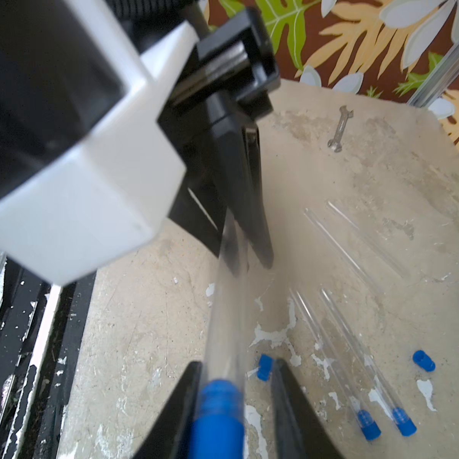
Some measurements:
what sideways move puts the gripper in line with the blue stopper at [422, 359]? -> Right by 22.1 centimeters.
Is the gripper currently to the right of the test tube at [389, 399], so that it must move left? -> Nope.
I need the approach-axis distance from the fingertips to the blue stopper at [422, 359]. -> 14.9 centimeters.
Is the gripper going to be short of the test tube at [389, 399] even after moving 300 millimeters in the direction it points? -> Nope.
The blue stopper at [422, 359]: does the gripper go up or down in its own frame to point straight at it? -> Down.
